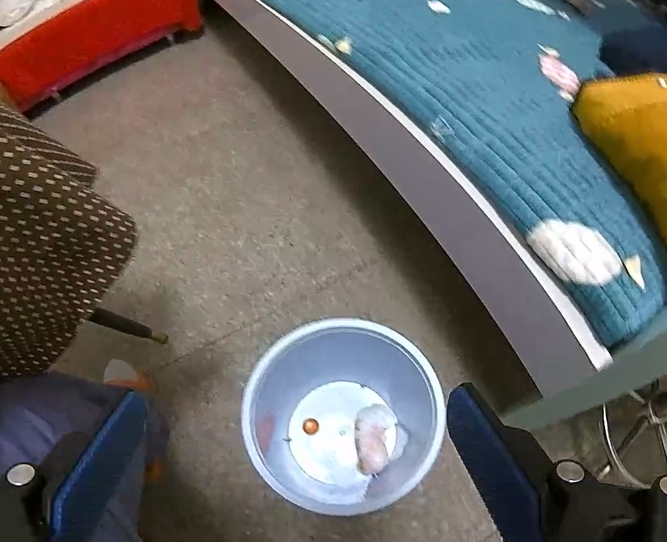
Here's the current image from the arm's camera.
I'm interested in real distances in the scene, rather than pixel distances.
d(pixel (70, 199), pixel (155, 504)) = 63 cm.
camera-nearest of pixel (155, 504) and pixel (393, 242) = Pixel (155, 504).
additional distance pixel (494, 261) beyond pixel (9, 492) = 40 cm.
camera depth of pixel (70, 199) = 27 cm.
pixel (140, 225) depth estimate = 92 cm.
